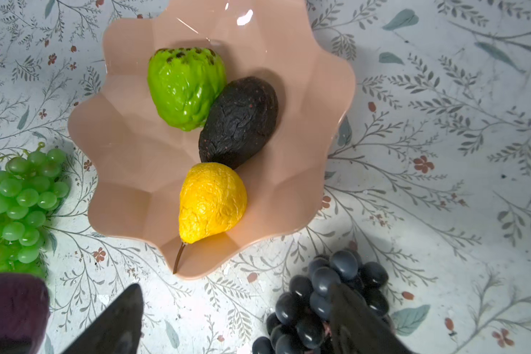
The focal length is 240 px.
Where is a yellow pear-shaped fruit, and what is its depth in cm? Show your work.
Location: (210, 202)
Edge pixels: (179, 203), (247, 203)
Apparent span = 247 - 179 = 68 px
Actual span ≈ 5.3 cm
Depth = focal length * actual span / apparent span = 240 * 5.3 / 68 = 18.7 cm
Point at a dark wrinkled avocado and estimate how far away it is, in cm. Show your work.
Location: (239, 122)
Edge pixels: (209, 111), (271, 136)
Apparent span = sqrt((271 - 209)^2 + (136 - 111)^2) = 67 px
Actual span ≈ 5.8 cm
Depth = focal length * actual span / apparent span = 240 * 5.8 / 67 = 20.8 cm
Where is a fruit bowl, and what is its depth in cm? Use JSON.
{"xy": [128, 158], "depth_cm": 24.8}
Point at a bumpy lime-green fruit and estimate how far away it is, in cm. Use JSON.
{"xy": [186, 89], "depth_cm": 20.6}
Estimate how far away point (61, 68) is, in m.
0.35
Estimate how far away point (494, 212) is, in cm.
19.2
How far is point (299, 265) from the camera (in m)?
0.22
